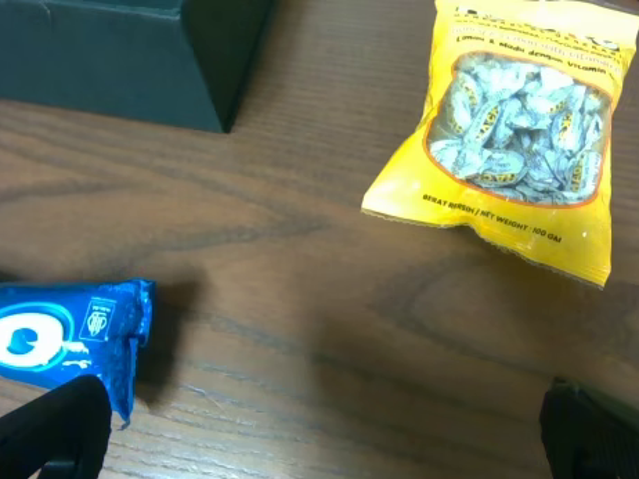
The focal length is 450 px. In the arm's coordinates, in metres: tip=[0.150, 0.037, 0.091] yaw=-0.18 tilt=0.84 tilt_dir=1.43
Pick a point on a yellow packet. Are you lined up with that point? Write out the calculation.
Yellow packet: at (497, 168)
Spot straight below the gripper: (333, 428)
Gap right in the picture ≈ 0.075 m
Gap up in the picture ≈ 0.107 m
Picture right, in the arm's axes = (cos(yaw), sin(yaw)) = (cos(-0.18), sin(-0.18)) = (0.984, -0.179)
Picture up, in the arm's axes = (-sin(yaw), cos(yaw)) = (0.179, 0.984)
Move = gap right * picture right + gap up * picture up = 0.075 * (0.984, -0.179) + 0.107 * (0.179, 0.984) = (0.093, 0.092) m
Target = tip + move = (0.150, 0.037) + (0.093, 0.092) = (0.243, 0.129) m
Distance to move = sqrt(0.093^2 + 0.092^2) = 0.131 m
Lined up (within 0.02 m)? 0.131 >= 0.02, so no
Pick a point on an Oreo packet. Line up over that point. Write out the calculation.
Oreo packet: at (42, 334)
Spot straight below the gripper: (333, 428)
Gap right in the picture ≈ -0.109 m
Gap up in the picture ≈ 0.031 m
Picture right, in the arm's axes = (cos(yaw), sin(yaw)) = (cos(-0.18), sin(-0.18)) = (0.984, -0.179)
Picture up, in the arm's axes = (-sin(yaw), cos(yaw)) = (0.179, 0.984)
Move = gap right * picture right + gap up * picture up = -0.109 * (0.984, -0.179) + 0.031 * (0.179, 0.984) = (-0.102, 0.050) m
Target = tip + move = (0.150, 0.037) + (-0.102, 0.050) = (0.048, 0.087) m
Distance to move = sqrt((-0.102)^2 + 0.050^2) = 0.114 m
Lined up before the move (within 0.02 m)? 0.114 >= 0.02, so no
